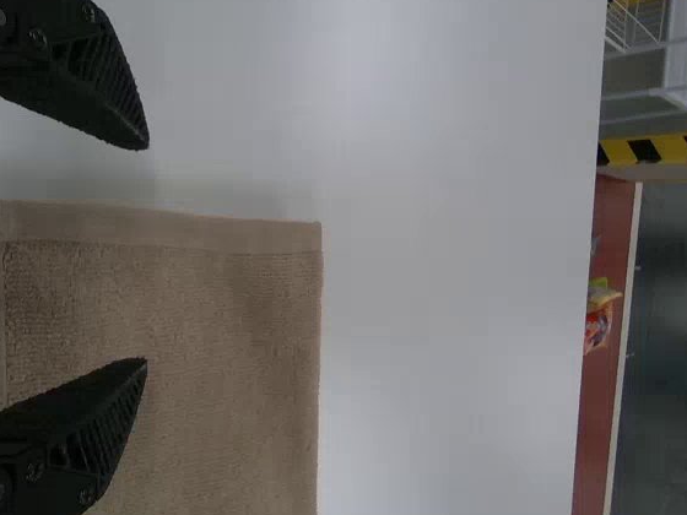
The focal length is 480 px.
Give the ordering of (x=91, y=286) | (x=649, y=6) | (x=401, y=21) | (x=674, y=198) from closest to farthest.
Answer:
(x=91, y=286)
(x=401, y=21)
(x=649, y=6)
(x=674, y=198)

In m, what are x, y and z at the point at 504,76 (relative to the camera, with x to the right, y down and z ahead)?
(0.132, -0.148, 0.393)

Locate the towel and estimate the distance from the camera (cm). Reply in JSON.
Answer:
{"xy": [210, 369], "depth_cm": 23.0}

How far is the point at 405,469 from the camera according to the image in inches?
14.20

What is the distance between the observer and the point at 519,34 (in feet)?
1.31

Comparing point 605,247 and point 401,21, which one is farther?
point 605,247

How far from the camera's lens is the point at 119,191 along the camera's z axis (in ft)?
0.71

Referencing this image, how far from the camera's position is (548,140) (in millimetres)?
449

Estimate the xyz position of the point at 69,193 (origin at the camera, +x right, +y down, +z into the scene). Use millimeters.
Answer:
(-118, -28, 203)

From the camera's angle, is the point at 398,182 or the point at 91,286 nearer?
the point at 91,286

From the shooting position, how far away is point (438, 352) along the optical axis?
1.225 ft

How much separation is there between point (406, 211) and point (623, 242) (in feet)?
9.05

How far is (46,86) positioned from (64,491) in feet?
0.35

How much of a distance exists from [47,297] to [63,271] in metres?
0.01

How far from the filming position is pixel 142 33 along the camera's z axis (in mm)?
214

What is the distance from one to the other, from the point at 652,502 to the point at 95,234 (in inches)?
168.00

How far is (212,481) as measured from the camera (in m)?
0.23

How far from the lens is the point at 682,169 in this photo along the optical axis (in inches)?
80.77
